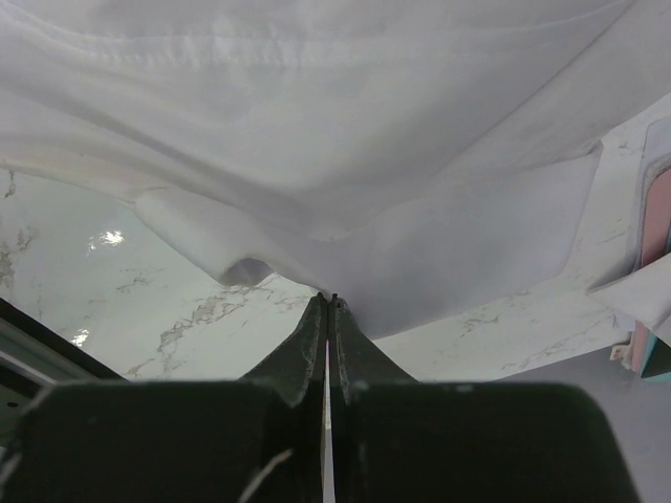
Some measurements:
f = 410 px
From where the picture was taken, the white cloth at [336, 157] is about 6.9 in away.
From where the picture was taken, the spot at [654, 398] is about 14.1 in away.
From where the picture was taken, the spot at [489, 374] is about 13.2 in away.
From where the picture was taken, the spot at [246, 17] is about 5.6 in away.
